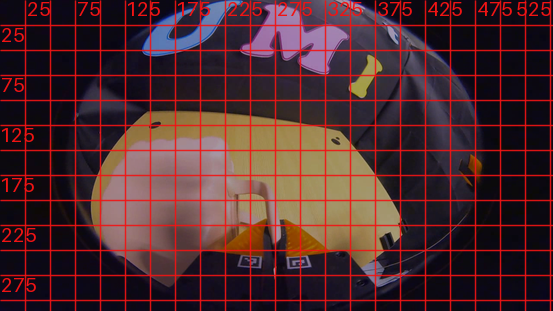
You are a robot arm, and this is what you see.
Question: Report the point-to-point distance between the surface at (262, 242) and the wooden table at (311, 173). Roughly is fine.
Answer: 38 cm

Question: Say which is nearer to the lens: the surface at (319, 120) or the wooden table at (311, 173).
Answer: The wooden table at (311, 173)

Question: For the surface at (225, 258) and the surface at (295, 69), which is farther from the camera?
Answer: The surface at (295, 69)

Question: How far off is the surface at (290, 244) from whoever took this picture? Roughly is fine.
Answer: 9 cm

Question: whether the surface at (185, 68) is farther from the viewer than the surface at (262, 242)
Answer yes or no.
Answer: Yes

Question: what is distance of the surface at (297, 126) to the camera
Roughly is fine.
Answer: 64 cm

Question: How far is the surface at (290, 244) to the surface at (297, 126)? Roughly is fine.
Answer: 61 cm

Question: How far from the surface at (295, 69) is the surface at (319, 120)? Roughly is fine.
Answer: 32 cm

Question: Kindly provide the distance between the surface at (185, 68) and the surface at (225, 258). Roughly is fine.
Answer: 61 cm

